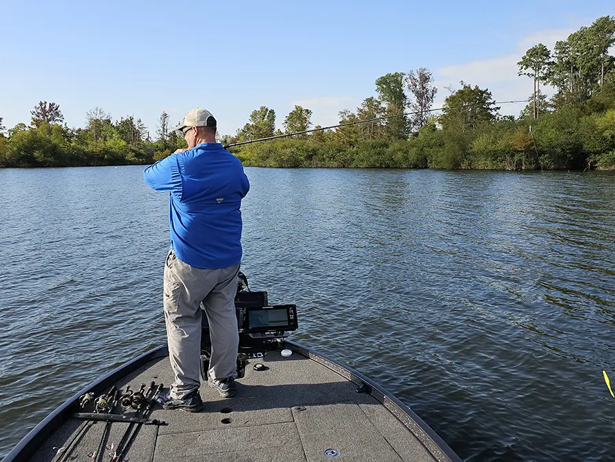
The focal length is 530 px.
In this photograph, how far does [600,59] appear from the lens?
74734mm

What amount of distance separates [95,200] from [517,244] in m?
24.7

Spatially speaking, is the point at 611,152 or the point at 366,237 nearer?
the point at 366,237

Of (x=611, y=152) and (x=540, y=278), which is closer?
(x=540, y=278)

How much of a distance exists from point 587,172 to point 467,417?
47.9 meters

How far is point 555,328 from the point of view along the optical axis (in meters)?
8.73

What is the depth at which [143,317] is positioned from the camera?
9924 mm

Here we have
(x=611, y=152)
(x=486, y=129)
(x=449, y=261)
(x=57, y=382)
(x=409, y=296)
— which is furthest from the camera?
(x=486, y=129)

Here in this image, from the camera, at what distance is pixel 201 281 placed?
170 inches

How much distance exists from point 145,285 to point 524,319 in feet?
26.6

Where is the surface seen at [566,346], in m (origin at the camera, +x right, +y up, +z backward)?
(4.02, -1.79, -8.00)

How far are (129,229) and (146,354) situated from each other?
15577mm

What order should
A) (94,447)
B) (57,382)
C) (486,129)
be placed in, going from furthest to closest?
1. (486,129)
2. (57,382)
3. (94,447)

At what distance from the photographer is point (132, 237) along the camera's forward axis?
18.4 metres

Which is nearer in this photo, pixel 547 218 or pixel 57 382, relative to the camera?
pixel 57 382

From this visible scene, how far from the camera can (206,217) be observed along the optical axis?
171 inches

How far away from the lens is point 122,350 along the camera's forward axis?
27.6ft

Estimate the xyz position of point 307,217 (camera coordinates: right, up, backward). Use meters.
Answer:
(0.00, 0.57, -23.23)

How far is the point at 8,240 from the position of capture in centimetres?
1750

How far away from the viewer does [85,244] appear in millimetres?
17227

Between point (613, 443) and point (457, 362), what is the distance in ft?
7.97

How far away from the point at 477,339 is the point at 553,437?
9.31ft

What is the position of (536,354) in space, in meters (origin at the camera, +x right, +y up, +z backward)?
(3.44, -1.85, -7.76)
